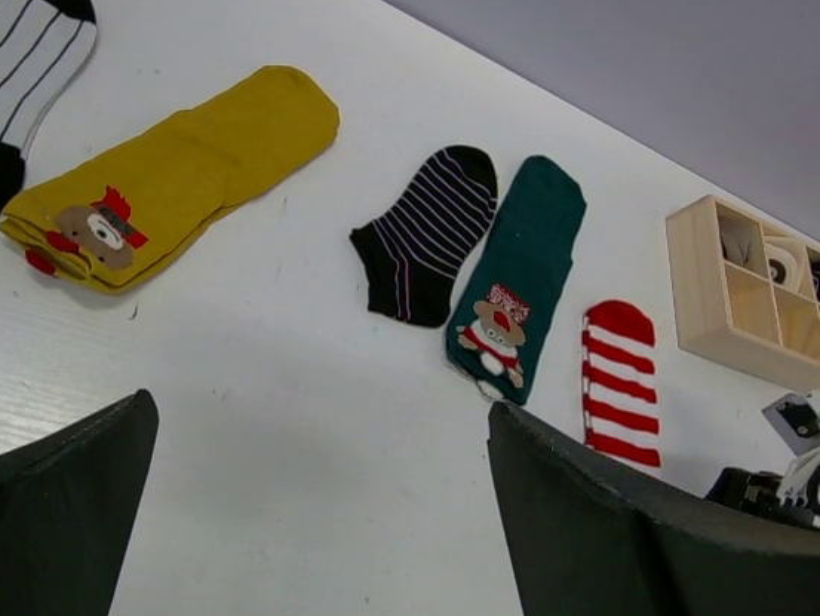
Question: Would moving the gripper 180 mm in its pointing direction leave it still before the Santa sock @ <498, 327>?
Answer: Yes

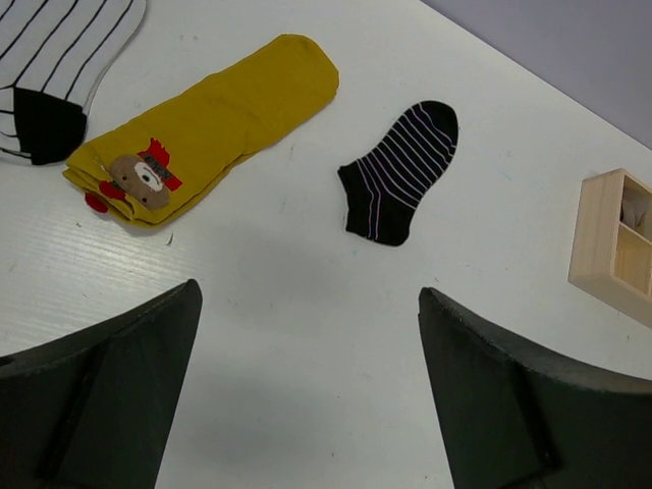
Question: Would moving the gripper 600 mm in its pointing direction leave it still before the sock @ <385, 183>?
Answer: No

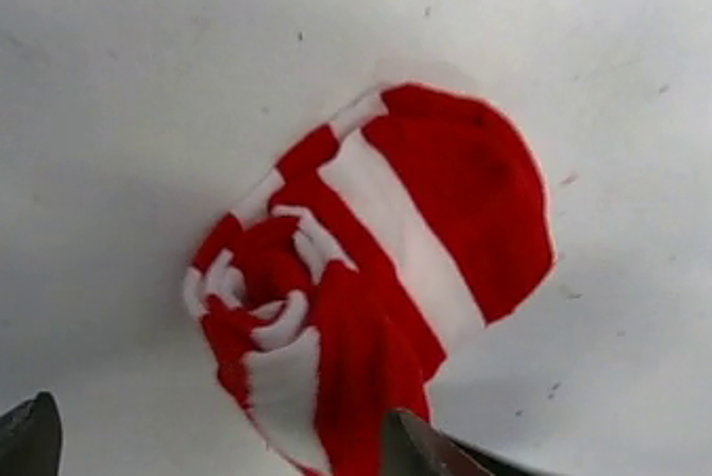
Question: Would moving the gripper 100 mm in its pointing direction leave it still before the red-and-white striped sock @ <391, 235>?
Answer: No

